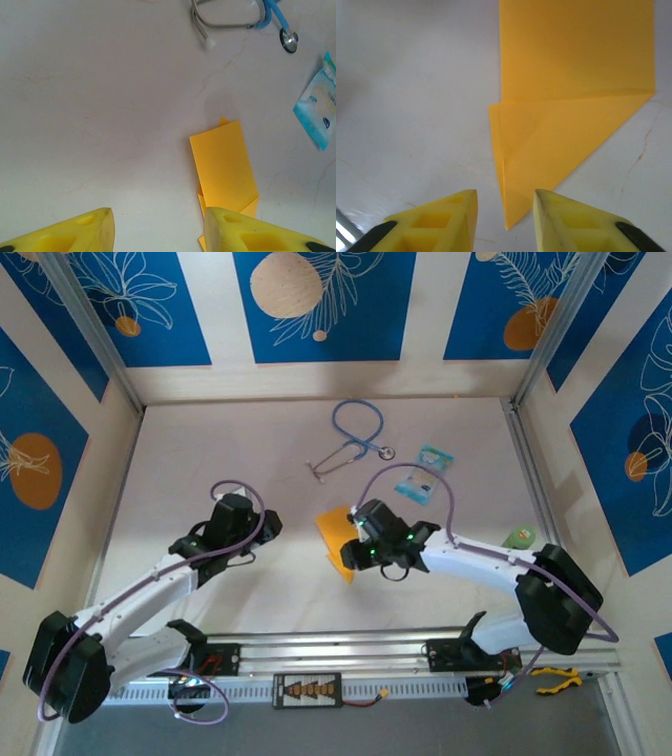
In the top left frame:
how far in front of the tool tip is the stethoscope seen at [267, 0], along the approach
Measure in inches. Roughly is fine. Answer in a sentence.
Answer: The stethoscope seen at [267, 0] lies ahead of the gripper tips, along the gripper axis, by 14 inches.
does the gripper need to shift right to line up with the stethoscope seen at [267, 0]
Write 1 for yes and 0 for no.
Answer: 1
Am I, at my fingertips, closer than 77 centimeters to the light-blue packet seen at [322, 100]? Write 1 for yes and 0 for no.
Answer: 1
